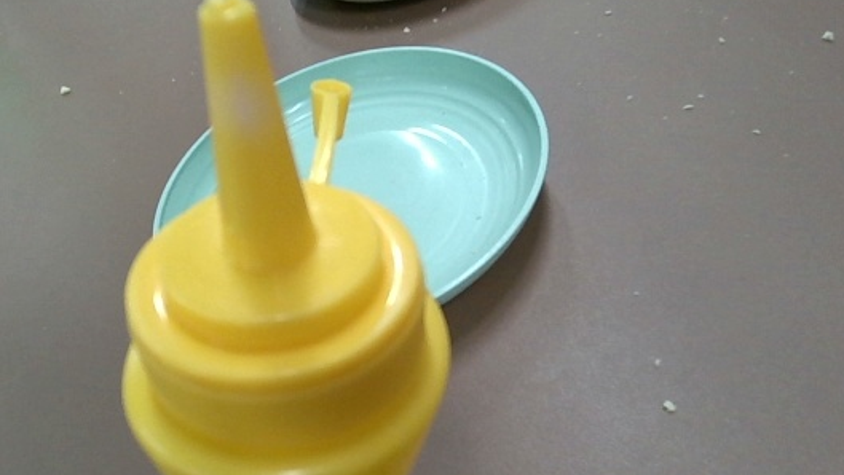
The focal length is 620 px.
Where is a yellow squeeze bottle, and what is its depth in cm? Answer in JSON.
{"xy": [286, 362], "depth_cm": 6.9}
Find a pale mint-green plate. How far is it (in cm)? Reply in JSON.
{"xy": [442, 144], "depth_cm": 32.4}
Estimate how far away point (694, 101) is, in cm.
30.1
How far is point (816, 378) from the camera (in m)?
0.210
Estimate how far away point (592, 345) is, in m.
0.240
